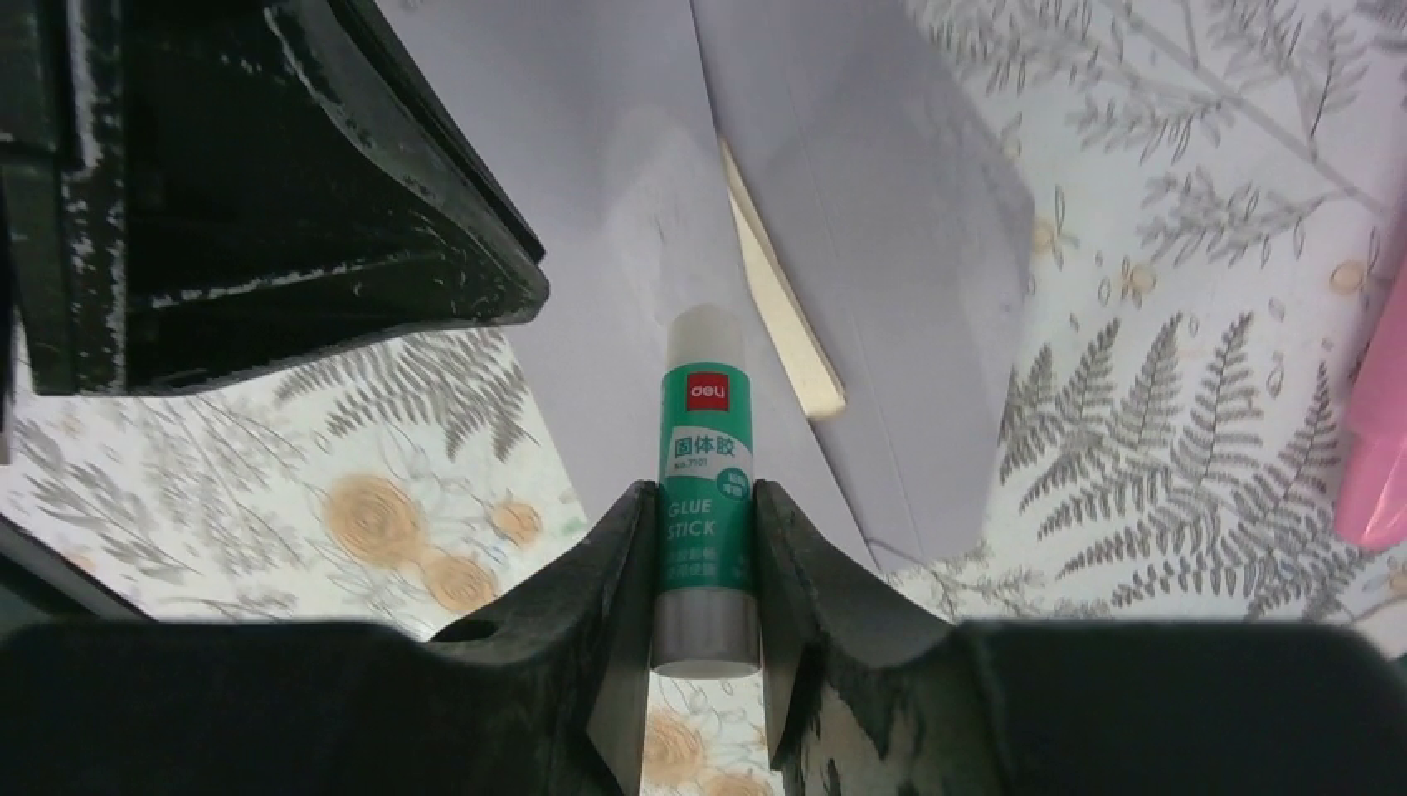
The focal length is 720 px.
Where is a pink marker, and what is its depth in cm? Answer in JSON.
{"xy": [1369, 521], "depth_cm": 20.9}
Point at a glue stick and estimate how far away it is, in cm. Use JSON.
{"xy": [705, 604], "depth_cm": 12.2}
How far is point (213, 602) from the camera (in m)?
0.30
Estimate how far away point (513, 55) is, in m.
0.21
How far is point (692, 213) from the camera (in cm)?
21.9
